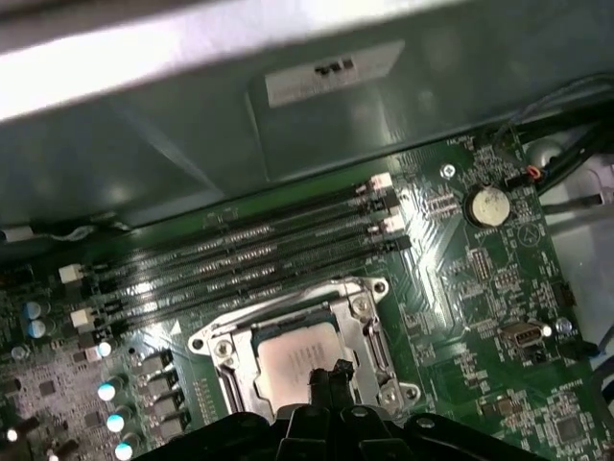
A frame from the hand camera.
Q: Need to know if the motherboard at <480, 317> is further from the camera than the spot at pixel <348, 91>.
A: yes
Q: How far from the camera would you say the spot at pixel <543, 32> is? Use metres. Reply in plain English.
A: In this image, the depth of the spot at pixel <543, 32> is roughly 0.096 metres.
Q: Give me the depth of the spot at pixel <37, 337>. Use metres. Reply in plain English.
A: Relative to the camera, the spot at pixel <37, 337> sits at a depth of 0.184 metres.
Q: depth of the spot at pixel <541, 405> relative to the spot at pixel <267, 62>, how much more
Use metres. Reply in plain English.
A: Along the optical axis, the spot at pixel <541, 405> is offset behind the spot at pixel <267, 62> by 0.126 metres.
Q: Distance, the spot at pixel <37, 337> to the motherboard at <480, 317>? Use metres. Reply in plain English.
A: The segment joining the spot at pixel <37, 337> and the motherboard at <480, 317> has a length of 0.222 metres.
